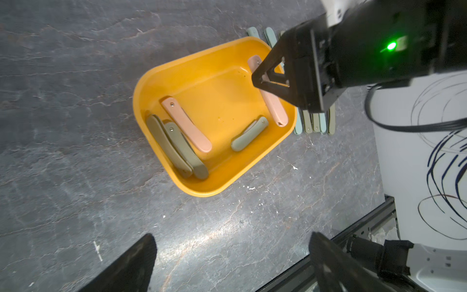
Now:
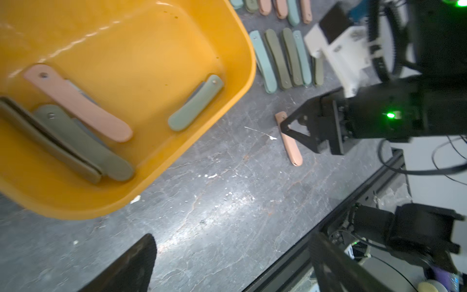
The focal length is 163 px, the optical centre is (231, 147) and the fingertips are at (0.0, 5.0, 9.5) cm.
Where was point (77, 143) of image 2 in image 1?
[183, 149]
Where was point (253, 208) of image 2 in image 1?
[276, 220]
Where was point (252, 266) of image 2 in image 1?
[270, 267]
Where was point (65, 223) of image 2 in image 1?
[161, 201]
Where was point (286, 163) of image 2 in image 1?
[302, 190]
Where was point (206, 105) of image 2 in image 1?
[255, 136]
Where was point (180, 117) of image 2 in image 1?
[239, 142]
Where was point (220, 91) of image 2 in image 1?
[265, 128]
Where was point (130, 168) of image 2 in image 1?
[207, 172]
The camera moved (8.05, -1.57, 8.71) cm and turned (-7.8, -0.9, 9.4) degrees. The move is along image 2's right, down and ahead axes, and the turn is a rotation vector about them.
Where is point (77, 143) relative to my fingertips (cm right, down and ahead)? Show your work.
In image 1: (183, 149)
Lens distortion: small
With the camera's turn undone = (183, 149) rotated by (7.8, 0.9, -9.4) degrees = (185, 134)
Disparity in x = 185 - 77 = 108 px
Pixels from centre = 185 - 231 = -46 px
Depth = (focal length * move right - pixels from centre * move ahead) / disparity = (163 * 8.05 - (-46) * 8.71) / 108 = (1312.15 - (-400.66)) / 108 = 1712.81 / 108 = 15.9 cm
Right of the camera = (x - centre x) * depth / focal length = (77 - 231) * 15.9 / 163 = -15.0 cm
Down from the camera = (y - centre y) * depth / focal length = (143 - 147) * 15.9 / 163 = -0.4 cm
From the fingertips = (right, down, depth) - fingertips = (-15.0, -0.4, 15.9) - (0.0, 5.0, 9.5) = (-15.0, -5.4, 6.4) cm
Would closing now pinch that exact spot? no
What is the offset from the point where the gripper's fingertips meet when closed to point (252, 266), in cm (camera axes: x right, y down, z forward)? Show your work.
In image 1: (270, 267)
Lens distortion: small
With the camera's turn undone = (270, 267) rotated by (7.8, 0.9, -9.4) degrees = (285, 229)
Disparity in y = 229 - 266 = -37 px
Pixels from centre = 229 - 147 = 82 px
Depth = (focal length * move down - pixels from centre * move ahead) / disparity = (163 * (-1.57) - 82 * 8.71) / (-37) = (-255.91 - 714.22) / (-37) = -970.13 / (-37) = 26.2 cm
Right of the camera ≈ 3.3 cm
Down from the camera ≈ 17.8 cm
From the fingertips = (right, down, depth) - fingertips = (3.3, 17.8, 26.2) - (0.0, 5.0, 9.5) = (3.3, 12.8, 16.7) cm
Would closing now pinch that exact spot? no
